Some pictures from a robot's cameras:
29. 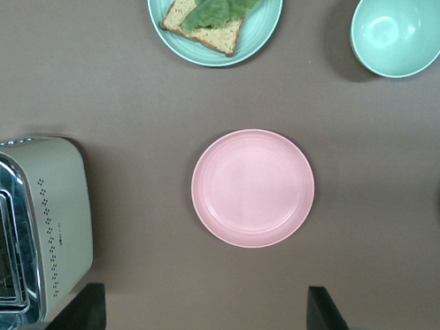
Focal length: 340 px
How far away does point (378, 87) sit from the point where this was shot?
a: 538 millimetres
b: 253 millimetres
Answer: a: 538 millimetres
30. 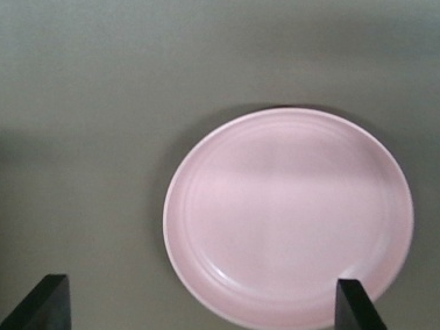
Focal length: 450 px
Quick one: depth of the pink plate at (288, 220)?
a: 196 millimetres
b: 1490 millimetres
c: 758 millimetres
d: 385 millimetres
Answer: d: 385 millimetres
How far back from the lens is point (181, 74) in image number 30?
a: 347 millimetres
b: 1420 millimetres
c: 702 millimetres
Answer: a: 347 millimetres
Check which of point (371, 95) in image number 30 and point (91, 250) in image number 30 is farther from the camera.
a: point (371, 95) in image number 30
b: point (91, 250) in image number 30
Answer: b: point (91, 250) in image number 30
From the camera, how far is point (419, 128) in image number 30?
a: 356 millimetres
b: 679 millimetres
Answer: a: 356 millimetres
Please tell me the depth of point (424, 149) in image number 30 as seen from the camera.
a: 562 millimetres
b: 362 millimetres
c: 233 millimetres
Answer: b: 362 millimetres
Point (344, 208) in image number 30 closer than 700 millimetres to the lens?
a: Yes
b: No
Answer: a: Yes
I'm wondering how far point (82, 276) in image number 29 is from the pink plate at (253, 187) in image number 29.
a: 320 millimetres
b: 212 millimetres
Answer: a: 320 millimetres
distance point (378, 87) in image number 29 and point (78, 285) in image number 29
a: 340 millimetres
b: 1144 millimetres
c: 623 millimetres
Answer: c: 623 millimetres
